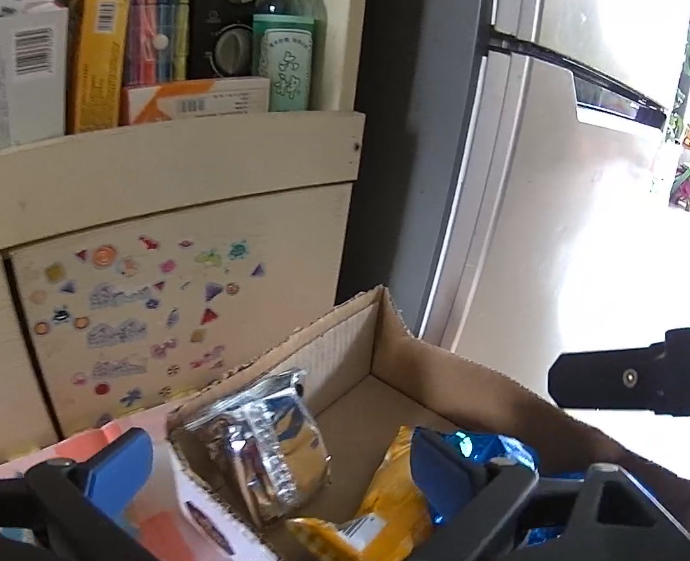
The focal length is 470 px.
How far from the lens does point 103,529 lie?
6.3cm

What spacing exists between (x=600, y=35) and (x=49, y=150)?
0.439 meters

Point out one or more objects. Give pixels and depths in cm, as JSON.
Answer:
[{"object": "silver foil packet", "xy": [253, 451], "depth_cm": 22.7}, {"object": "cardboard box", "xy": [421, 387], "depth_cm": 35.1}, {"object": "yellow packet", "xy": [383, 502], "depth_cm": 22.0}, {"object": "checked pink cloth", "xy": [154, 527], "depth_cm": 24.1}]

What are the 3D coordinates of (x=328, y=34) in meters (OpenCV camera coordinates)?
(-0.007, -0.194, 0.337)

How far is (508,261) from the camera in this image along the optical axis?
0.408 m

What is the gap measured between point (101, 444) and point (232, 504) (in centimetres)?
13.4

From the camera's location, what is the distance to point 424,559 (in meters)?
0.061

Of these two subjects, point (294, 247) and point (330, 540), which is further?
point (294, 247)

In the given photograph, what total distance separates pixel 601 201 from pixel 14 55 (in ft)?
1.895

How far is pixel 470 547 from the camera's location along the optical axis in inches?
2.49

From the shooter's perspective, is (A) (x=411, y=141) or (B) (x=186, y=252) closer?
(B) (x=186, y=252)

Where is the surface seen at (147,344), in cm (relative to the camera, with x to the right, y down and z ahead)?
(-14.2, 4.5, 32.0)

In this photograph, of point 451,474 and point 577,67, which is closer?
point 451,474

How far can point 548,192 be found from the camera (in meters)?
0.397

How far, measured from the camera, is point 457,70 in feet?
1.208

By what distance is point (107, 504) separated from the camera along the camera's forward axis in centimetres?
9.5

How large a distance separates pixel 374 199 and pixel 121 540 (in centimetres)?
44.2

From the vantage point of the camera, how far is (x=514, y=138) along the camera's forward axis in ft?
1.087
